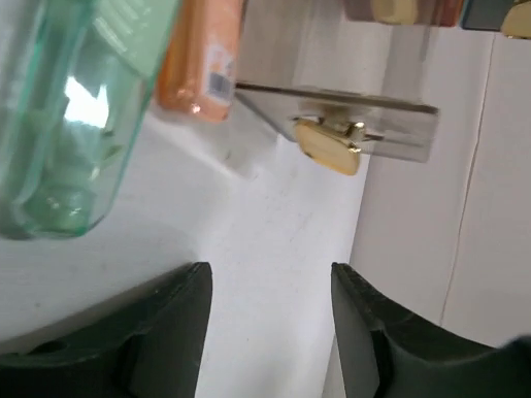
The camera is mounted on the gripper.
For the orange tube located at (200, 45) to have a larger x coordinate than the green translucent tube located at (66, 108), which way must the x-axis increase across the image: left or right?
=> Right
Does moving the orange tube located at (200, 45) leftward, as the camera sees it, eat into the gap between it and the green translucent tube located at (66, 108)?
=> Yes
